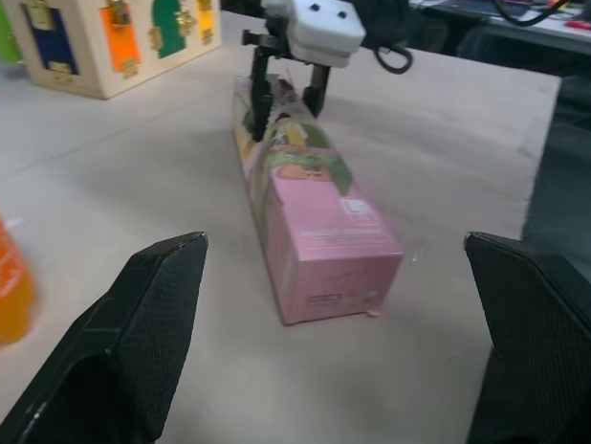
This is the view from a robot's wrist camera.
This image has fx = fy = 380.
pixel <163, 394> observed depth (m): 0.07
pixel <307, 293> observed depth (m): 0.19
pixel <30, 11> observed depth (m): 0.41
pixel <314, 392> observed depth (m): 0.17
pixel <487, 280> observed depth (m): 0.09
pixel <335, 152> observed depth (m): 0.25
